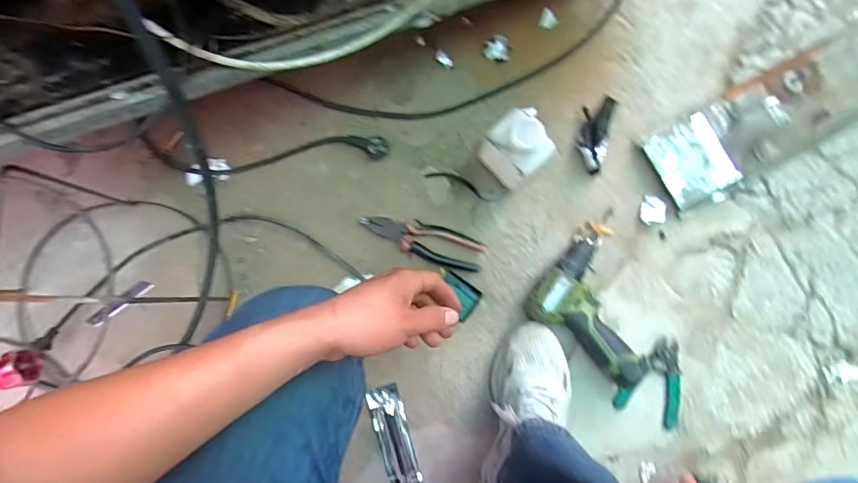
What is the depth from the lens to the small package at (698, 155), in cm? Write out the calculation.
Edges: (670, 125), (714, 198)
Actual span across the line of sight ≈ 13.6 cm
Span in the image = sqrt((714 - 670)^2 + (198 - 125)^2) = 85 px
Focal length ≈ 460 px
Depth = focal length * actual span / span in the image = 460 * 13.6 / 85 = 73.6 cm
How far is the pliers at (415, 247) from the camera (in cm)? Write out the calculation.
Edges: (358, 219), (481, 267)
Actual span across the line of sight ≈ 20.0 cm
Span in the image = sqrt((481 - 358)^2 + (267 - 219)^2) = 132 px
Depth = focal length * actual span / span in the image = 460 * 20.0 / 132 = 69.7 cm
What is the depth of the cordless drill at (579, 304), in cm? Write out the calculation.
Edges: (536, 282), (649, 368)
Actual span across the line of sight ≈ 20.9 cm
Span in the image = sqrt((649 - 536)^2 + (368 - 282)^2) = 142 px
Depth = focal length * actual span / span in the image = 460 * 20.9 / 142 = 67.7 cm
